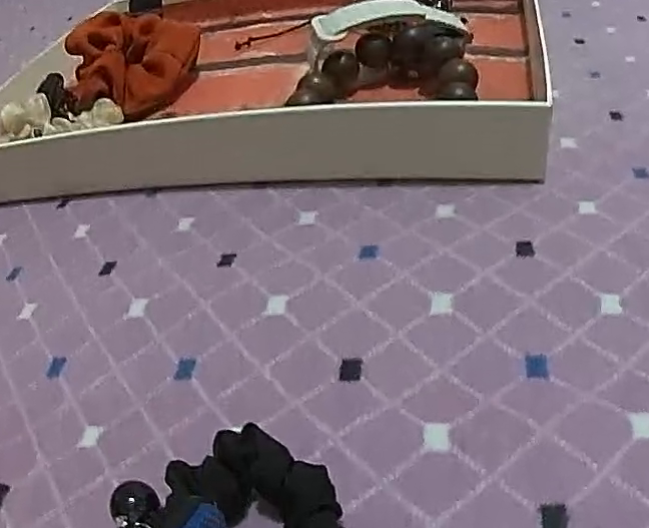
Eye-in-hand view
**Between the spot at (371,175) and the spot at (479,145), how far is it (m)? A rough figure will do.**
Around 0.05 meters.

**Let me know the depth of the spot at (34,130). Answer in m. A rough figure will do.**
Around 0.28 meters.

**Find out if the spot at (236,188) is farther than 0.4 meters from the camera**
Nope.

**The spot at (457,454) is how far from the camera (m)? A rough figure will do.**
Around 0.14 meters.

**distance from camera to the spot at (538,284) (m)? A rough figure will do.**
Around 0.19 meters.

